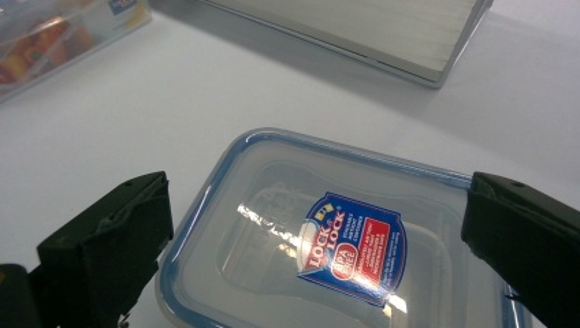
Q1. How far into the scene is pixel 320,66, counting from the camera? Tell me briefly.
A1. 10.1 inches or so.

Q2. Report the point-to-point distance between pixel 283,280 and the small container at 328,231. Tell me briefly.
A2. Straight line: 1.4 inches.

Q3. How far does the small container at 328,231 lie from the point of view of this shot? Answer in a sentence.
A3. The depth is 6.5 inches.

